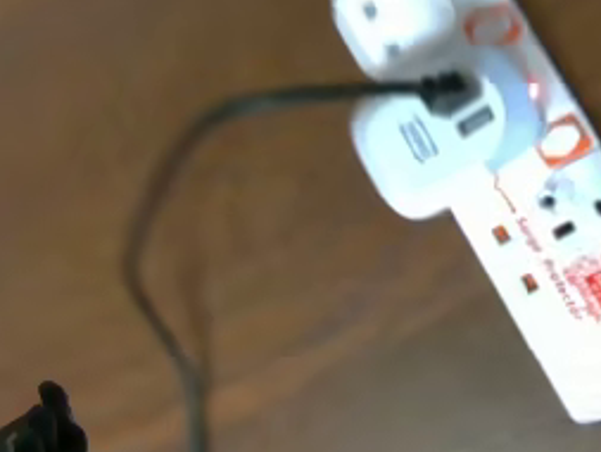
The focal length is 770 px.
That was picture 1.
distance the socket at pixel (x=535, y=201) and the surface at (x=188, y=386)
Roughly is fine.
Approximately 19 centimeters

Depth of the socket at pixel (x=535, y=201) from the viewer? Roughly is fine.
Approximately 30 centimeters

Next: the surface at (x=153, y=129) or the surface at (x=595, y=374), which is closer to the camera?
The surface at (x=595, y=374)

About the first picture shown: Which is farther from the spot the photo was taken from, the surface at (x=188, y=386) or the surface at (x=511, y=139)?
The surface at (x=188, y=386)

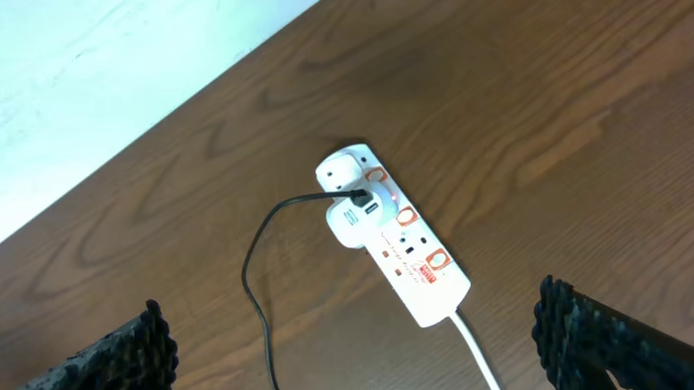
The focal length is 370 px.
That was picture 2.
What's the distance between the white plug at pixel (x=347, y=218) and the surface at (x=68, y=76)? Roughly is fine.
Approximately 34 centimeters

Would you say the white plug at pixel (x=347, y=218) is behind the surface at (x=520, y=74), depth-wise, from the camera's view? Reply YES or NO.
NO

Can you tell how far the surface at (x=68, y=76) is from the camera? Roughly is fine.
Approximately 40 centimeters

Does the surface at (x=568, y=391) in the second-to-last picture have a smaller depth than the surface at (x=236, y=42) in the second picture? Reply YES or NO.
YES

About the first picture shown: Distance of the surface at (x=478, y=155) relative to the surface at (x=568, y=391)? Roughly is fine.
Approximately 10 centimeters

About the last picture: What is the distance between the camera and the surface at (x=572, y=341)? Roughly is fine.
Approximately 8 centimeters

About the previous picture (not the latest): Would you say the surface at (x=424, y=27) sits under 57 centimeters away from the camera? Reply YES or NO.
YES

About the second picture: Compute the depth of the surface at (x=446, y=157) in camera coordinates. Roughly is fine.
Approximately 42 centimeters

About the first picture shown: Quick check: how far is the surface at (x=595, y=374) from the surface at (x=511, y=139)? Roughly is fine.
Approximately 10 centimeters

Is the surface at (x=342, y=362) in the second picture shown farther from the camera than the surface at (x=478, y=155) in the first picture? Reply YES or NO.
YES

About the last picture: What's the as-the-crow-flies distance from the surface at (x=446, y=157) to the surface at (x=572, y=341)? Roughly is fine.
Approximately 36 centimeters

